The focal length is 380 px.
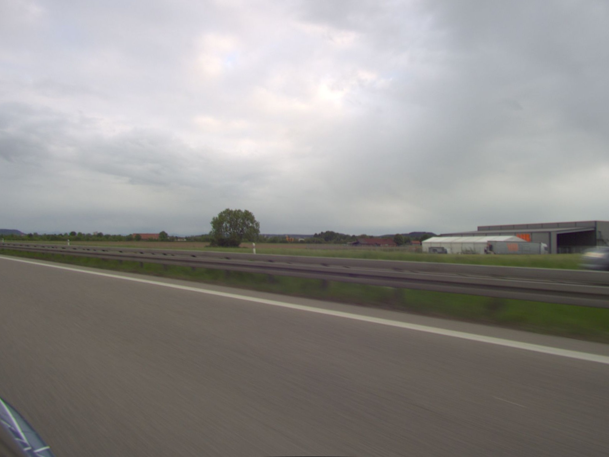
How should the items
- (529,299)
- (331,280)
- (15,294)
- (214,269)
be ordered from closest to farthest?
(529,299)
(331,280)
(15,294)
(214,269)

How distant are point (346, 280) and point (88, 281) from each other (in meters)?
8.87

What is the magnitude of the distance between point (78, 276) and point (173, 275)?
3711 mm

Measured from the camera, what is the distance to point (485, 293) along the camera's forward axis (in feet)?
21.2

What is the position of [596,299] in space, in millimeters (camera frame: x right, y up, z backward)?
(4273, -1018, -5486)

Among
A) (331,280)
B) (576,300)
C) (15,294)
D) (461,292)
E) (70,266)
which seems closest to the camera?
(576,300)

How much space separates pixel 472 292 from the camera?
6.66 metres

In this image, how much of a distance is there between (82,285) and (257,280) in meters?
5.35

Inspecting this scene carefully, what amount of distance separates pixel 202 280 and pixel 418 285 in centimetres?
711

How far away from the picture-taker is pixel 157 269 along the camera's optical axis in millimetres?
15050

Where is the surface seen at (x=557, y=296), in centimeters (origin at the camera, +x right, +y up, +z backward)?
(391, -101, -580)

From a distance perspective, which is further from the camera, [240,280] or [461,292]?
[240,280]

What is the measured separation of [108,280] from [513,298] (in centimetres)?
1202

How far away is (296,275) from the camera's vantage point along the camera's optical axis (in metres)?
9.49

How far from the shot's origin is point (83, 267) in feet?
59.3

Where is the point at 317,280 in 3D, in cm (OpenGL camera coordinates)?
(33, -128, -956)

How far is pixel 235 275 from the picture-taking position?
11899mm

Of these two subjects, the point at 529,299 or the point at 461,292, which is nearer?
the point at 529,299

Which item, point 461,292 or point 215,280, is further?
point 215,280

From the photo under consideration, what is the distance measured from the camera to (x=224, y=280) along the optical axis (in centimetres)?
1167

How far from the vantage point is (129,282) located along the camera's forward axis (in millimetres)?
11976

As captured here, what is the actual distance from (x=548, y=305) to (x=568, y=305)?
30cm

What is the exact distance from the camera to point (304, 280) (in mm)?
10945
